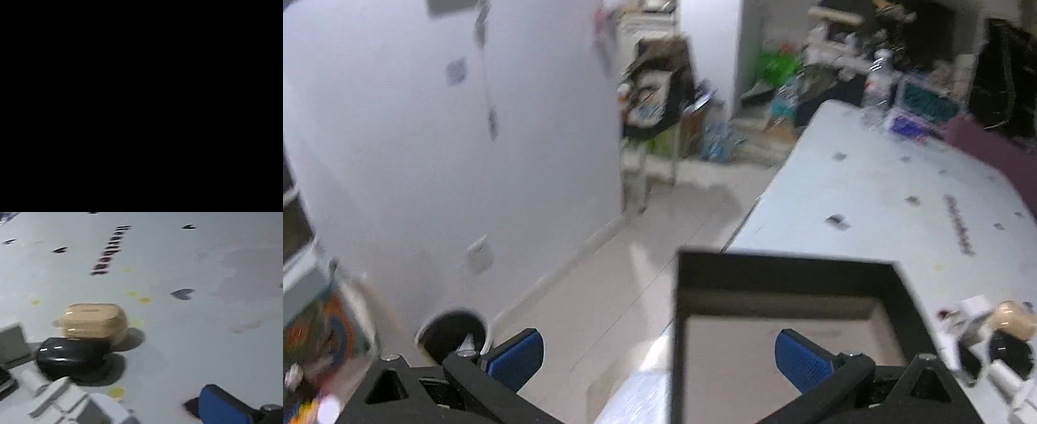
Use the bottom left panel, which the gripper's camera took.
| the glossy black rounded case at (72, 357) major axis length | 2.8 inches |
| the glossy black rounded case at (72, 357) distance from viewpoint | 12.5 inches |
